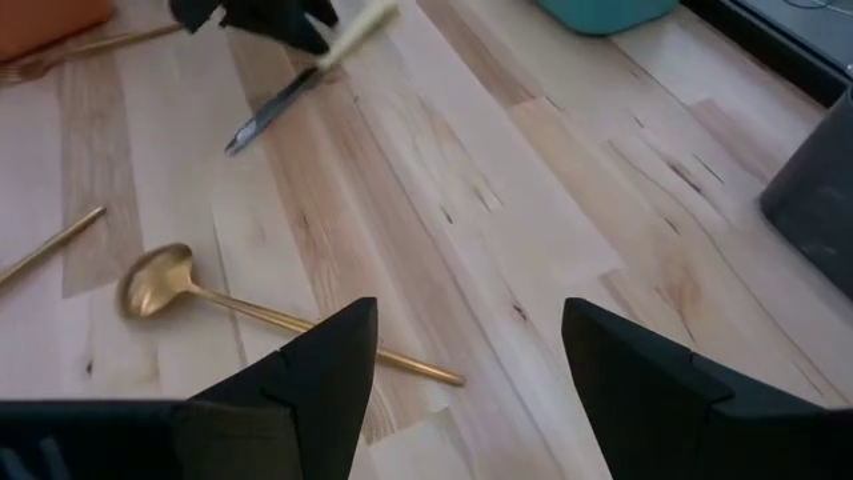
Is the tool tip left of the spoon at [157, 278]? Yes or no?
Answer:
No
How far does the spoon at [157, 278] lie from the point of view of this shot? In centimeters, please. Answer in a sentence.
Answer:
It's roughly 24.2 cm from the lens.
